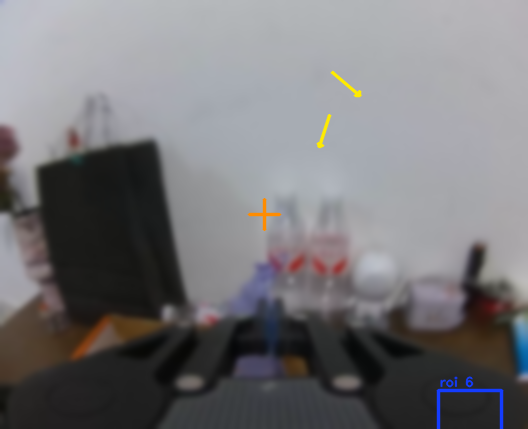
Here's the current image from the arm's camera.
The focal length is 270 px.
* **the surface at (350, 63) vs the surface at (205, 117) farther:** The surface at (205, 117)
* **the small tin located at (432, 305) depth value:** 362 mm
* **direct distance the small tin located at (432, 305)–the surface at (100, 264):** 561 mm
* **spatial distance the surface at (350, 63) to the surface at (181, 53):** 273 mm
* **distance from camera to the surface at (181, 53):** 378 mm
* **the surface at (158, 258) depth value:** 421 mm
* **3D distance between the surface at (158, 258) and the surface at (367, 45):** 487 mm
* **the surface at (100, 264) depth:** 379 mm
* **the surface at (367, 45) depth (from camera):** 338 mm
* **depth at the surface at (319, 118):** 384 mm
